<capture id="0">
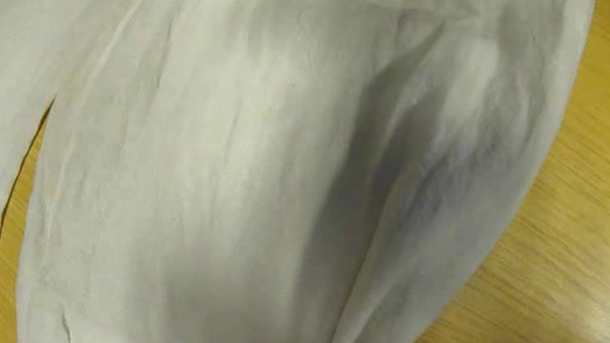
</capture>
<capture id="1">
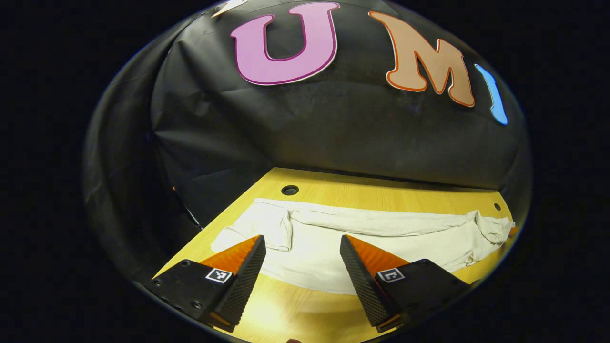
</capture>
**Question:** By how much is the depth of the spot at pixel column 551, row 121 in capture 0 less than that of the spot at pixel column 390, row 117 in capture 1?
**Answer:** 14.5 cm

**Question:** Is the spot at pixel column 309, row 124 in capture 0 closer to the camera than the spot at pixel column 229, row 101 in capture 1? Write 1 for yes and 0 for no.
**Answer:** 1

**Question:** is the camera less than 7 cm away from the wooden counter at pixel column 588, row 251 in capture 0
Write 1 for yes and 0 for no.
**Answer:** 0

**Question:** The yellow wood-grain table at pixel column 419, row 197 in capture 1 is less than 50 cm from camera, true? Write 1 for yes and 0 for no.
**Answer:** 1

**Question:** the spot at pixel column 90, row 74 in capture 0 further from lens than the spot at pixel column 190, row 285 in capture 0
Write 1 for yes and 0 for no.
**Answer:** 1

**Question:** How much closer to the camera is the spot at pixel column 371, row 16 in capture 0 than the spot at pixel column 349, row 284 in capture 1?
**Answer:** 3.8 cm

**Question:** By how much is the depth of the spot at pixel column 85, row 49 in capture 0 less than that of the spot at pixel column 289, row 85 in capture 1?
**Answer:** 12.6 cm

